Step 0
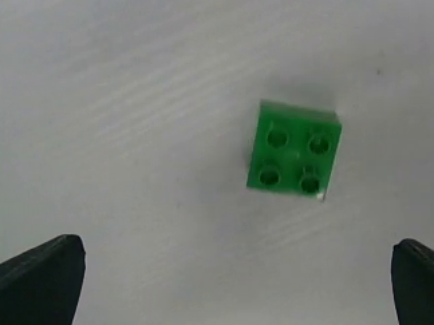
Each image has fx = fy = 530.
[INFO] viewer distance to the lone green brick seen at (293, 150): 197 millimetres
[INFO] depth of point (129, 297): 250 millimetres
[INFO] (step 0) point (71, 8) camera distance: 208 millimetres
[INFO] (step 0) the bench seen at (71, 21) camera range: 209 millimetres
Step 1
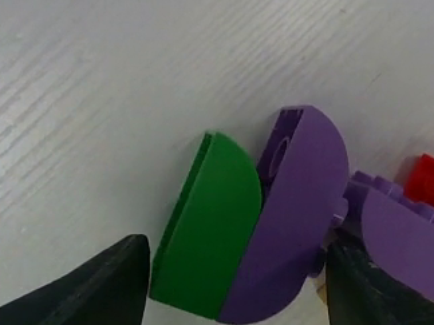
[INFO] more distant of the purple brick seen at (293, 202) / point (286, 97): point (286, 97)
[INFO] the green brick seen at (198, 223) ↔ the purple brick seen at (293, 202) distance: 25 millimetres
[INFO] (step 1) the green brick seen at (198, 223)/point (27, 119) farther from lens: point (27, 119)
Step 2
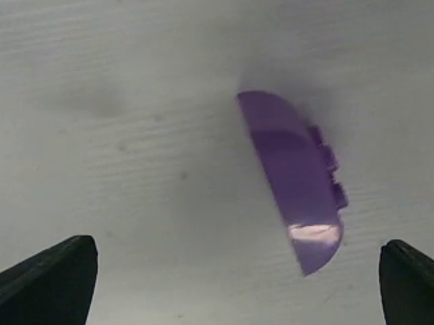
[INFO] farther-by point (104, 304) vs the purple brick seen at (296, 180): 47 millimetres
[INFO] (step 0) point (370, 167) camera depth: 219 millimetres
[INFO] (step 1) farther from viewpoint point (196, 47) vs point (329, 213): point (196, 47)
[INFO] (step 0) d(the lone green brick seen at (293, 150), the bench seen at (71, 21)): 99 millimetres
